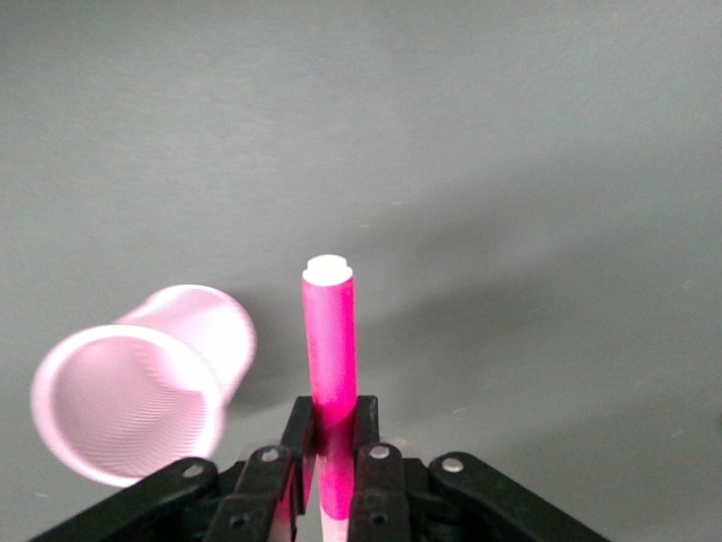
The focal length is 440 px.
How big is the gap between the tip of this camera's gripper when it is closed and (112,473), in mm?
147

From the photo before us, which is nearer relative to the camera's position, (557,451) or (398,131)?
(398,131)

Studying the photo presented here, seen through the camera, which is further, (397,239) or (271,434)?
(271,434)

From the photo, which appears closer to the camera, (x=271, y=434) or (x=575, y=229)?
(x=575, y=229)

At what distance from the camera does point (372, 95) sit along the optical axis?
10.90 inches

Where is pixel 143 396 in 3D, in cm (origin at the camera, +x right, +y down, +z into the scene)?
(-14.6, 8.0, 28.8)

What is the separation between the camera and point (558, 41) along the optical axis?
273 mm

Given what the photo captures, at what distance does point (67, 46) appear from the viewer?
265 mm

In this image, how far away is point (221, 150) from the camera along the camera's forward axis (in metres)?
0.282

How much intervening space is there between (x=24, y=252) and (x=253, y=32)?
21.2 centimetres

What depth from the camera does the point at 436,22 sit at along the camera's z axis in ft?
0.880

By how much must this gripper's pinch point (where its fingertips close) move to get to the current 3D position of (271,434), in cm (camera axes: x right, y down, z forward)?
(-6.0, 5.8, 16.7)

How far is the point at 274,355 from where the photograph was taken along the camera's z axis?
1.036 ft

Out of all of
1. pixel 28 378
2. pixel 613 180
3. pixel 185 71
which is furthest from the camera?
pixel 28 378

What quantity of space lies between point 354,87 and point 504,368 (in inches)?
8.76

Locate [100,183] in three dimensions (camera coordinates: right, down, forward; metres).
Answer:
(-0.173, -0.061, 0.285)

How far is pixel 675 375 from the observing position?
32.8 cm

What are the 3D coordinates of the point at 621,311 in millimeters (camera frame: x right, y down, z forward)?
(186, 26, 315)

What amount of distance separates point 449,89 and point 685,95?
155 millimetres

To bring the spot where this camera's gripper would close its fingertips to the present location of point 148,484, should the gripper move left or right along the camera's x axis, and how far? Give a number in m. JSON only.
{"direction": "left", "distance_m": 0.042}

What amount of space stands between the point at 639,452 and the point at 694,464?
0.157 ft

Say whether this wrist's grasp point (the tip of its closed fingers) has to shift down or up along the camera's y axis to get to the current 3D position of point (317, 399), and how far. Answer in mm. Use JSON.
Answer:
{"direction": "up", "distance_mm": 21}

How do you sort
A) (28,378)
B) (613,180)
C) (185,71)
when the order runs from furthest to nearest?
(28,378)
(613,180)
(185,71)

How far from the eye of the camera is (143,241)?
0.965 feet

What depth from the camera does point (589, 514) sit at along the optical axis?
0.355 m

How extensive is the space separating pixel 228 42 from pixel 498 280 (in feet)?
0.768

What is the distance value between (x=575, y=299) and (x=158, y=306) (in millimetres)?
284
